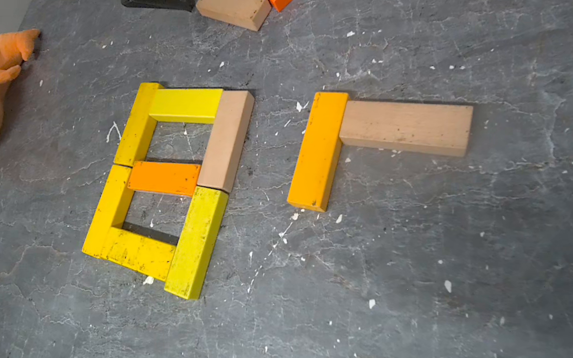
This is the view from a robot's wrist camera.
> I need to know which of point column 364, row 177 and point column 219, row 177 is farther from the camera.
[a] point column 364, row 177
[b] point column 219, row 177
b
> Work out how much farther point column 291, row 153 lies from the camera than point column 520, row 173 does.
[a] 12.8 centimeters
[b] 7.9 centimeters
b
> what depth is point column 216, row 154 at
[a] 31.1 centimeters
[b] 16.8 centimeters
a
> Please report the distance between the lens and point column 240, row 107.
[a] 31.6 centimeters
[b] 63.9 centimeters
a
